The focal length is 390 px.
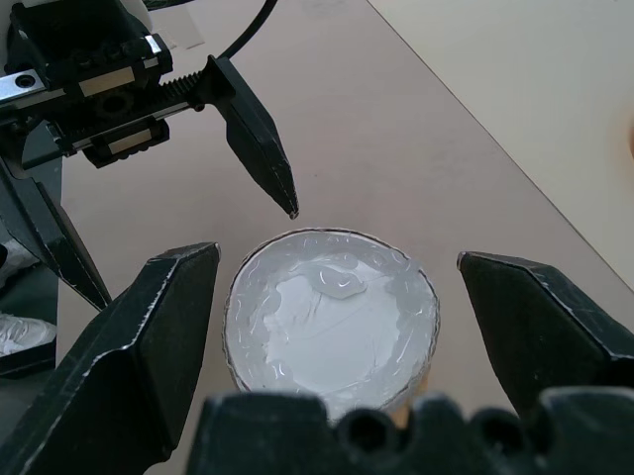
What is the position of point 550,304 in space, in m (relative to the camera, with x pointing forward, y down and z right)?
(0.068, 0.012, 0.041)

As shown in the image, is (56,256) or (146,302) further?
(56,256)

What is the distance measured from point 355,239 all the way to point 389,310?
0.080 ft

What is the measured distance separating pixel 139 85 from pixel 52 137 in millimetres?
37

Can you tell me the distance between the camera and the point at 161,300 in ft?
0.22

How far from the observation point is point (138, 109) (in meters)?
0.15

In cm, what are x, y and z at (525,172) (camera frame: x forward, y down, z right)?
(33.9, -5.4, 18.4)

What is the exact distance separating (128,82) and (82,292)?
0.07 m

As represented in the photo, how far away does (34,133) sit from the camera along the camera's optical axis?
0.487 feet

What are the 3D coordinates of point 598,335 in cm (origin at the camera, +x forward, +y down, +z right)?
(6.0, 1.6, 4.4)

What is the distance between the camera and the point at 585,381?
6.1 centimetres

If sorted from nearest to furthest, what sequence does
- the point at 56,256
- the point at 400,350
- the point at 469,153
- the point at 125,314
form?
the point at 125,314 → the point at 400,350 → the point at 56,256 → the point at 469,153

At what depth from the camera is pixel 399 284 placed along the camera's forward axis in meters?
0.10

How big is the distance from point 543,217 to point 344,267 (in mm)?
267

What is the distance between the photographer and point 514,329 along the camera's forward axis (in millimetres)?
79

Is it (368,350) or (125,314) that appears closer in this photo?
(125,314)

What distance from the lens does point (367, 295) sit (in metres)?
0.10

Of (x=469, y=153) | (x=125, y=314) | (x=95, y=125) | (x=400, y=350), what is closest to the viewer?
(x=125, y=314)

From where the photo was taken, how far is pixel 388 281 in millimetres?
99

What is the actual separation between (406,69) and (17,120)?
397 millimetres

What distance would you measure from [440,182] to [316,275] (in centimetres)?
26.0

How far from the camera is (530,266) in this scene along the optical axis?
78 millimetres

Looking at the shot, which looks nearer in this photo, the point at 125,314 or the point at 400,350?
the point at 125,314
